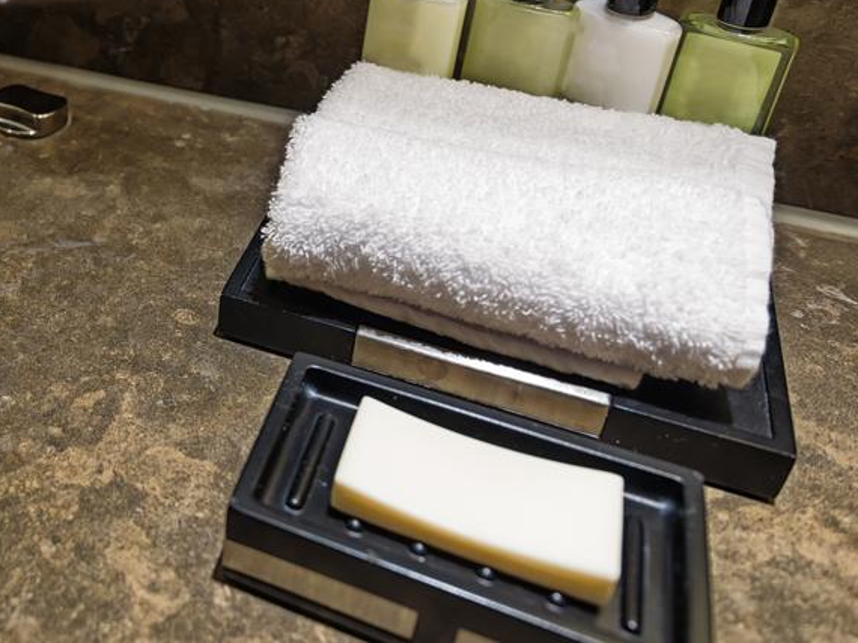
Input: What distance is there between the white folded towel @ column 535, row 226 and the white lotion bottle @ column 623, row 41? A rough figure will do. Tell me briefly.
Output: It's about 0.11 metres.
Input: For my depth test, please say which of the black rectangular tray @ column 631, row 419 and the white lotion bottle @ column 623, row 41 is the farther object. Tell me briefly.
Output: The white lotion bottle is the farther one.
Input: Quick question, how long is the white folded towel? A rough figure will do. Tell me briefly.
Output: It's about 0.16 metres long.
